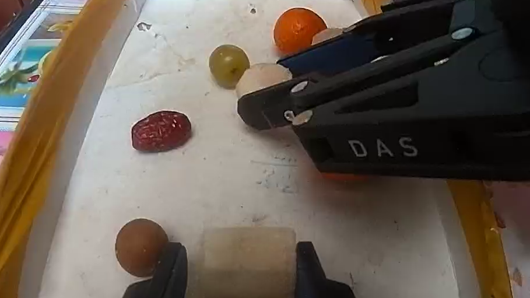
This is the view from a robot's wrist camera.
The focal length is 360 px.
(1) Asked which side of the beige cylindrical fruit chunk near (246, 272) the brown fruit near (140, 241) is on, which answer would be the truth, right or left?
[A] left [B] right
Solution: A
(2) With y pointing up, when moving the mouse from the brown fruit near (140, 241) to the red date, is the vertical offset positive or negative?
[A] positive [B] negative
Solution: A
(3) If the camera image were flipped horizontally, on which side of the beige cylindrical fruit chunk would the red date appear, left or right?
[A] left [B] right
Solution: B
(4) Which of the beige cylindrical fruit chunk or the red date could the wrist camera touch with a shorter straight move?
[A] the beige cylindrical fruit chunk [B] the red date
Solution: A
(5) Would a person facing the camera need to reach to their left to get the brown fruit near (140, 241)?
[A] yes [B] no
Solution: B
(6) Would the beige cylindrical fruit chunk need a longer hook than the red date to pull it in to the camera?
[A] yes [B] no
Solution: B
